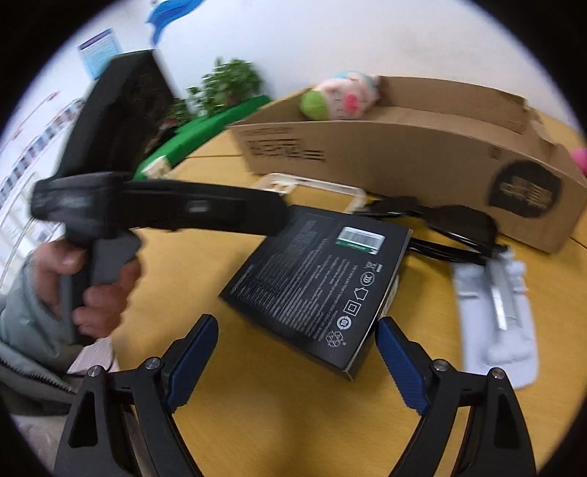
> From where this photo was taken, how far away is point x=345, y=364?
10.1 centimetres.
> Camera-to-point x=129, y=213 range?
5.8 centimetres.
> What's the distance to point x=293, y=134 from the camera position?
22.5 centimetres.
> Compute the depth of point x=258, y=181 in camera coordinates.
32.4 centimetres.
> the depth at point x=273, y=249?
16.4 centimetres.
